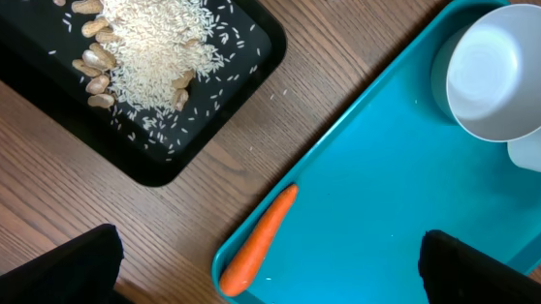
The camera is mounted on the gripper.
If the camera had to dodge the small white bowl at pixel [508, 75], which way should it dodge, right or left?
a) right
b) left
Answer: b)
Which side of the photo is the black tray at pixel [13, 28] not on, right or left?
a) left
b) right
Answer: b)
